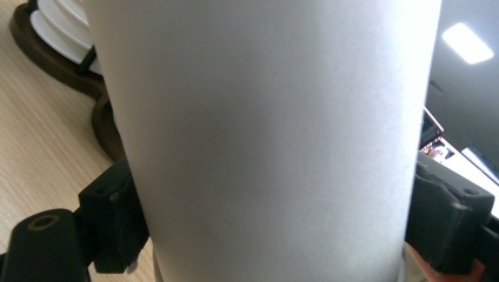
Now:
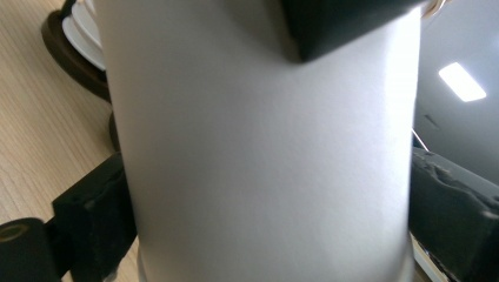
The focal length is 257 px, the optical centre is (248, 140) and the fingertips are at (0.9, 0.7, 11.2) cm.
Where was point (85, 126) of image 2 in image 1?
[65, 123]
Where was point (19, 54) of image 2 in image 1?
out of view
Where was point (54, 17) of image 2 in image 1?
[22, 11]
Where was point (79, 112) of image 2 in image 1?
[58, 109]
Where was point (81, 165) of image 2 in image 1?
[63, 163]
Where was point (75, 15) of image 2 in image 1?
[43, 8]
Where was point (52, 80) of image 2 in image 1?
[26, 78]
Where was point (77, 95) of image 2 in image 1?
[54, 92]
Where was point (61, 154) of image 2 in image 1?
[41, 154]
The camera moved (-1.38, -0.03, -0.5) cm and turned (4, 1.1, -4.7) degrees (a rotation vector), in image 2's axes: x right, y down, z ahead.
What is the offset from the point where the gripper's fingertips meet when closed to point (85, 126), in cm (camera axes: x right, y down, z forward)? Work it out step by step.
In image 1: (65, 123)
Lens distortion: small
Without the rotation = (65, 123) rotated by (-4, -1.1, 4.7) degrees = (60, 126)
Shift in x = 60 - 85 = -25 px
Pixels from centre = 60 - 248 = -188 px
Depth = (focal length · move right - pixels from centre · move ahead) / shift = (257 · (-1.38) - (-188) · (-0.5)) / (-25) = (-354.66 - 94) / (-25) = -448.66 / (-25) = 17.9 cm
Right of the camera ≈ -11.5 cm
Down from the camera ≈ -1.0 cm
From the fingertips = (right, down, depth) - fingertips = (-11.5, -1.0, 17.9) - (0.9, 0.7, 11.2) = (-12.4, -1.7, 6.7) cm
If I closed now, would that point be between the fingertips? no
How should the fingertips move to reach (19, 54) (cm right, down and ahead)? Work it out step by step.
In image 1: out of view, so can't triangulate
Depth by eye ≈ 17.2 cm
Right of the camera ≈ -15.5 cm
Down from the camera ≈ -5.8 cm
From the fingertips = (right, down, depth) - fingertips = (-15.5, -5.8, 17.2) - (0.9, 0.7, 11.2) = (-16.4, -6.5, 6.0) cm
If I closed now, would that point be between the fingertips? no
